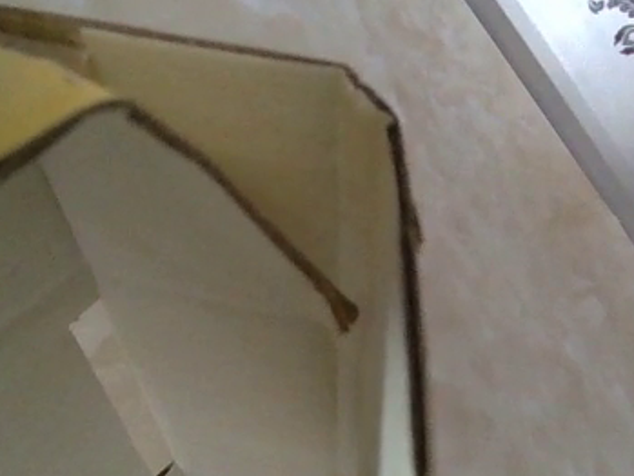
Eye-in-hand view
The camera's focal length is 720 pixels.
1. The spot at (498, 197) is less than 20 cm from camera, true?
No
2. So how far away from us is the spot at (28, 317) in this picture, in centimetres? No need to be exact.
~19 cm
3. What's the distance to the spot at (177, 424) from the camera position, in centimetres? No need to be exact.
~20 cm
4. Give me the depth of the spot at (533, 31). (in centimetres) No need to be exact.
~37 cm
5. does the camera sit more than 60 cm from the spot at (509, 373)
No
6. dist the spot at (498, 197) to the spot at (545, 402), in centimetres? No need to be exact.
~9 cm
